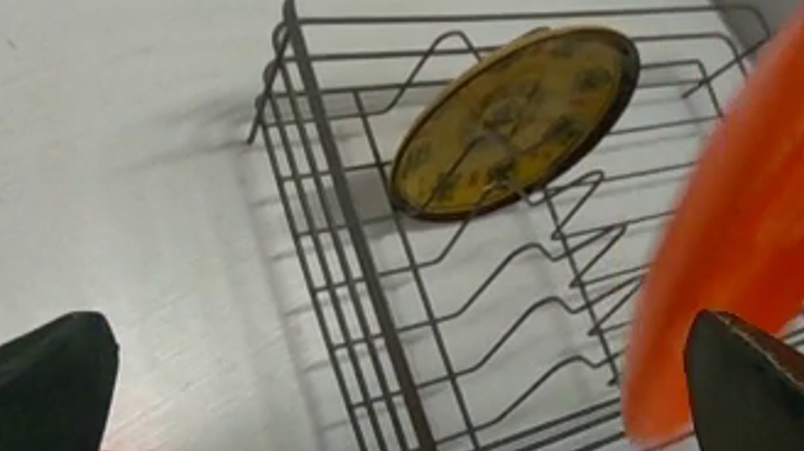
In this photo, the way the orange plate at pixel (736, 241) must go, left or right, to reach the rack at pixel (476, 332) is left.
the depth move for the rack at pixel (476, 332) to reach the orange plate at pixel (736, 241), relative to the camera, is closer
